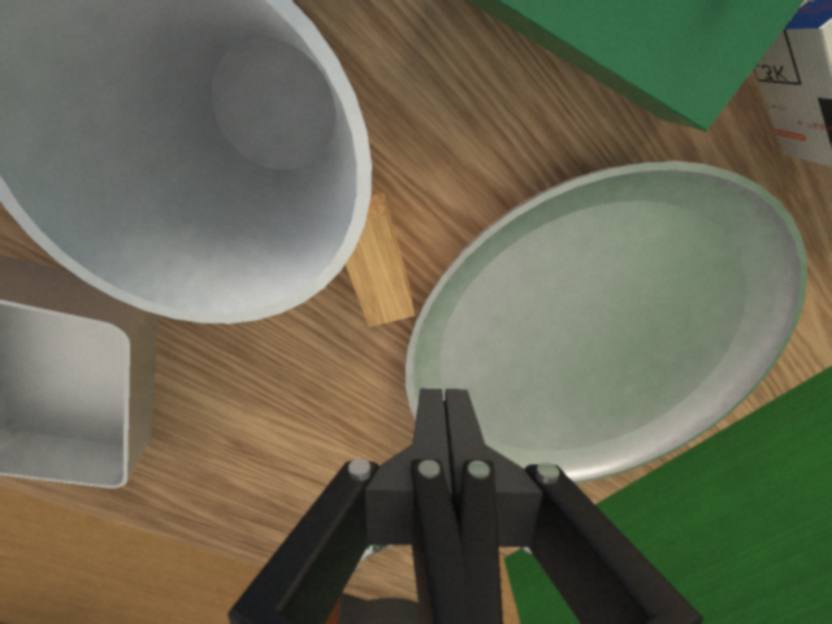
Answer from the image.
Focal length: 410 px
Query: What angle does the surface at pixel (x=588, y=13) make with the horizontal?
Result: 0 degrees.
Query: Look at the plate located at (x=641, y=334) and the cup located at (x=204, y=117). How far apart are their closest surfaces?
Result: 67 mm.
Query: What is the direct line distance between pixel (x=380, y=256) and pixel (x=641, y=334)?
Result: 168 mm.
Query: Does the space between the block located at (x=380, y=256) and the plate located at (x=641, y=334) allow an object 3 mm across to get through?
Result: Yep.
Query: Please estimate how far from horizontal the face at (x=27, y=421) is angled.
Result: 0 degrees.
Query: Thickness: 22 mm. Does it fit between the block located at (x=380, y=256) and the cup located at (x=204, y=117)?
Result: Nope.
